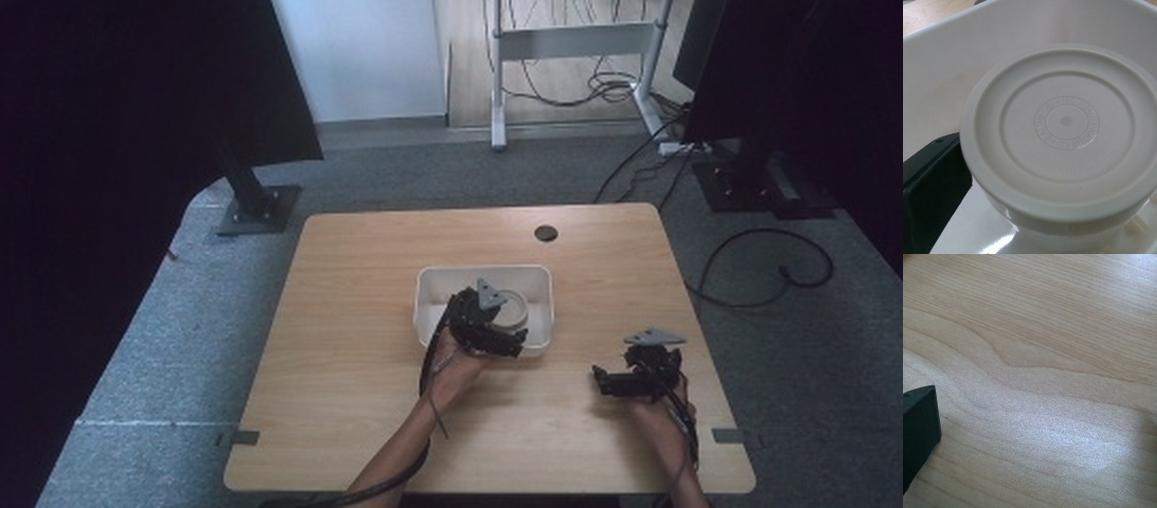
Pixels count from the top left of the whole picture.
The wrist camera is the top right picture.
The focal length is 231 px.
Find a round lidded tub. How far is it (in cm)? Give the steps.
Pixel: (1068, 138)
Endpoints: (987, 193), (1153, 80)
Span in the image = sqrt((1153 - 987)^2 + (193 - 80)^2) = 201 px
True span ≈ 7.4 cm
Depth = focal length * true span / span in the image = 231 * 7.4 / 201 = 8.5 cm
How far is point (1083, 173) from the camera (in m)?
0.075
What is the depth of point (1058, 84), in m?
0.098
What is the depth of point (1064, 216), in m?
0.066
